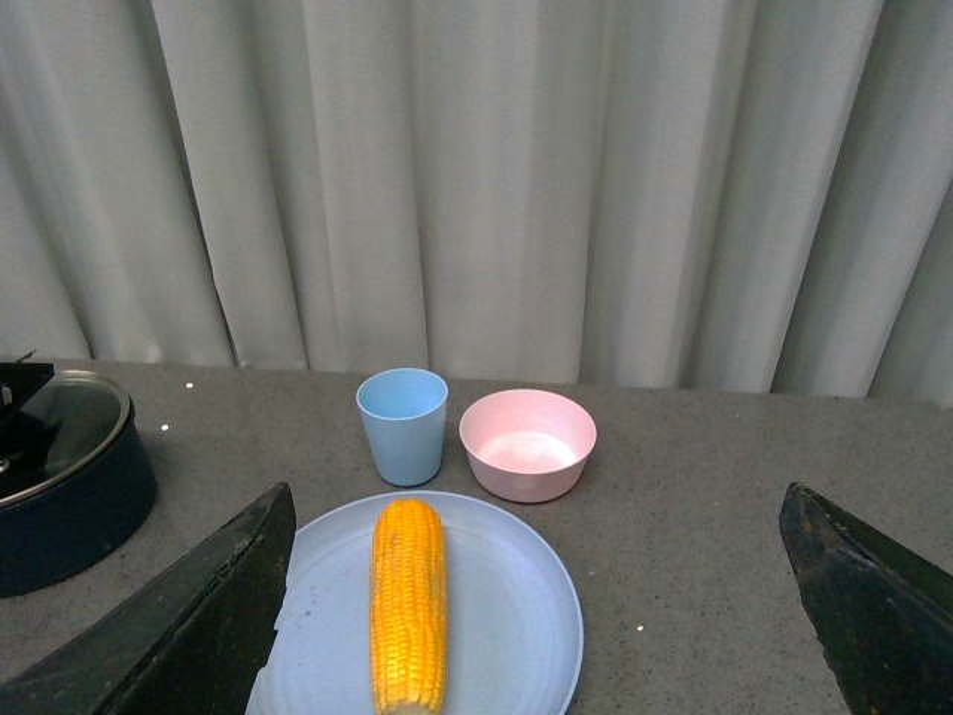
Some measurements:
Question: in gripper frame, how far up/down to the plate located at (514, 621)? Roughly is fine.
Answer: It's 0.28 metres down in the gripper's frame.

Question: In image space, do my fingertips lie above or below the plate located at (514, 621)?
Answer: The fingertips appear above the plate located at (514, 621) in the camera image.

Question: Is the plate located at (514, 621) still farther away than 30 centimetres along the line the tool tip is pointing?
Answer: nope

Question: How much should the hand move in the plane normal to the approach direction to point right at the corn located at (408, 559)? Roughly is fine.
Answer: You'd move 0.05 metres left and 0.24 metres down.

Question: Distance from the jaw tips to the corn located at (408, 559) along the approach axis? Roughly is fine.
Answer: 0.20 metres more.

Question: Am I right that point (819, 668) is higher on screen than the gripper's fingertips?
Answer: Nope.

